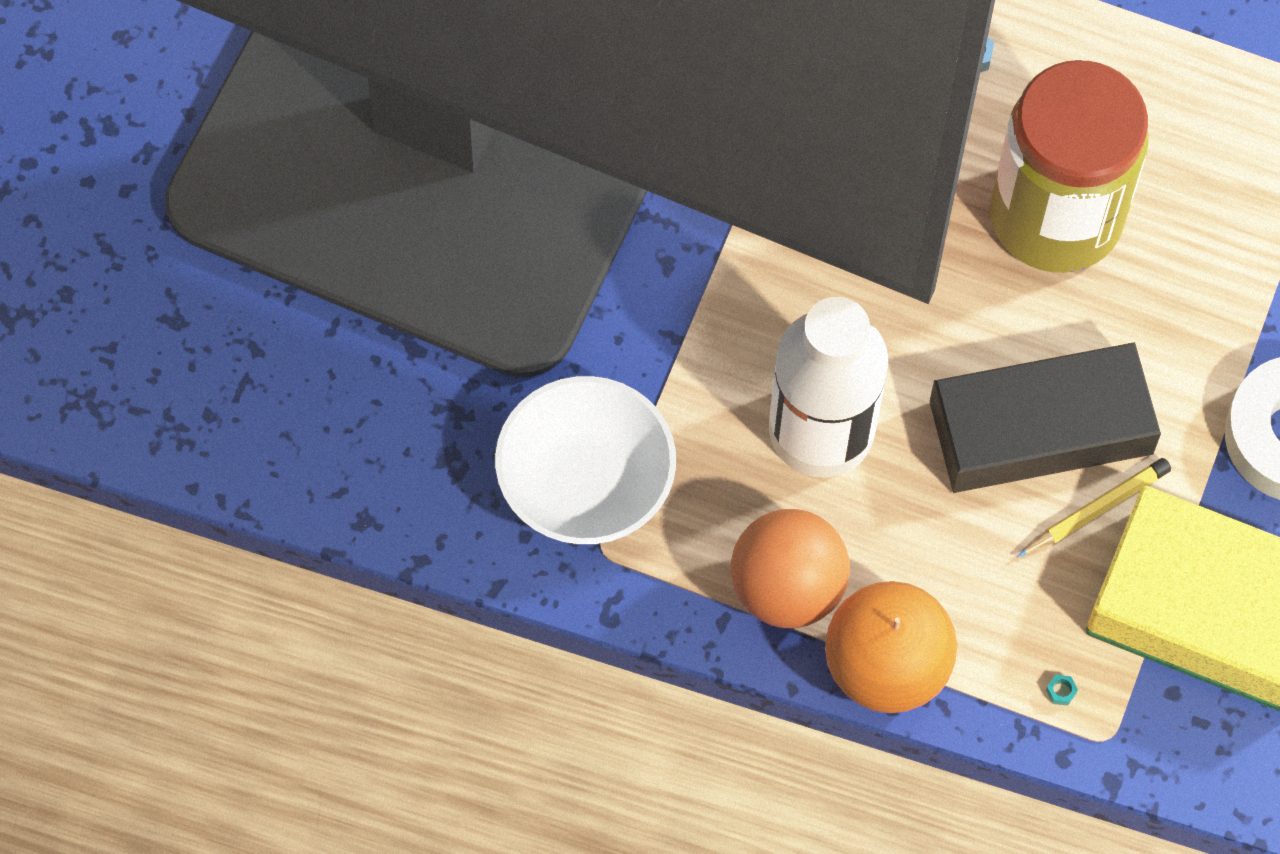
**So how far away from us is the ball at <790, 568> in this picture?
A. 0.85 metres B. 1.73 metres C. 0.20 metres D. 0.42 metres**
B

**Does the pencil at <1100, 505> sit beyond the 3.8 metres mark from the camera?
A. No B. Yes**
A

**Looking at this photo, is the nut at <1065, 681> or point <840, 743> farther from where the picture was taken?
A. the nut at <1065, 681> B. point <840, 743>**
B

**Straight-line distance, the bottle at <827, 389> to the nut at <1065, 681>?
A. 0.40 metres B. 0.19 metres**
B

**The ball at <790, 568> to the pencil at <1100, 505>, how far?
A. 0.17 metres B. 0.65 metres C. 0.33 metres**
A

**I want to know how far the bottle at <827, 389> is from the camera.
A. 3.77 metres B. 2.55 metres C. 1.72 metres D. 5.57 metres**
C

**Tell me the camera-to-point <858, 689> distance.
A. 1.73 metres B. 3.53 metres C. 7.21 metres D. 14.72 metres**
A

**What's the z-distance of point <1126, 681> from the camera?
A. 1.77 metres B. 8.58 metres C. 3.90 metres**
A

